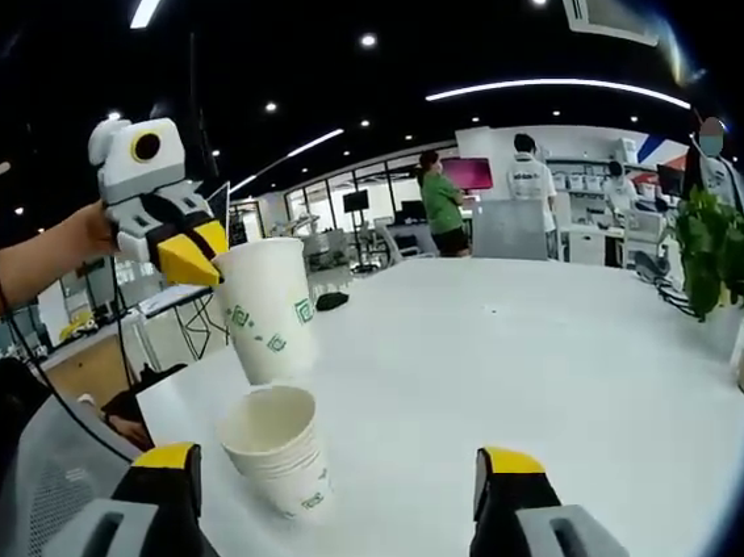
How wide should I open the fingers to get around the paper cup at (263, 293)? I need it in meters. A rough figure will do. Digits only.
Answer: 0.05
How long is the paper cup at (263, 293), as best you can tell? I need it in meters. A rough figure will do. Digits only.
Answer: 0.08
how far away is the paper cup at (263, 293) from the camera in this shot
I need it in meters. A rough figure will do. Digits only.
Answer: 0.16
